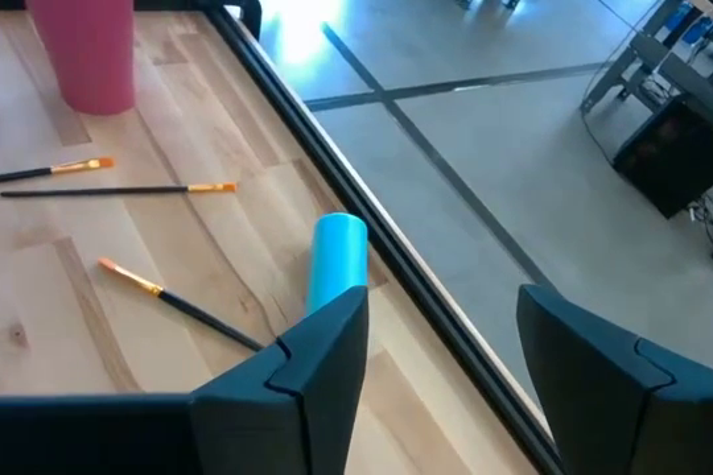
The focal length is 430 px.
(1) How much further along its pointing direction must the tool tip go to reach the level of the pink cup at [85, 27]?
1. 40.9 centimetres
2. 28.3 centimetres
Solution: 2
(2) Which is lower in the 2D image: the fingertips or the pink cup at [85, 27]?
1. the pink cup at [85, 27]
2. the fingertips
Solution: 2
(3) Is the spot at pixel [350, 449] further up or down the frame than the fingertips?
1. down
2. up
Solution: 1
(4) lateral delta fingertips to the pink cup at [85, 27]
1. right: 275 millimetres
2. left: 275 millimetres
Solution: 2
